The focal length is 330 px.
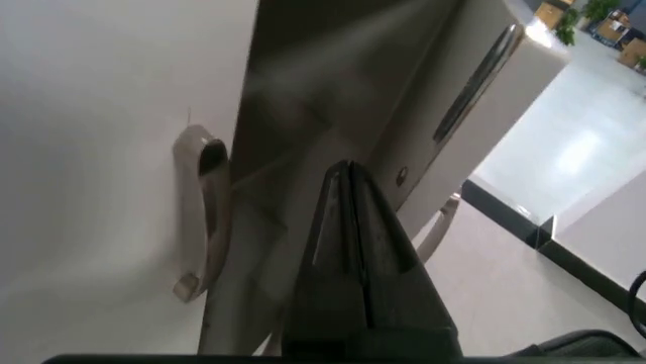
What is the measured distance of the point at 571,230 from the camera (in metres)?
1.070

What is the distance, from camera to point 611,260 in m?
1.066
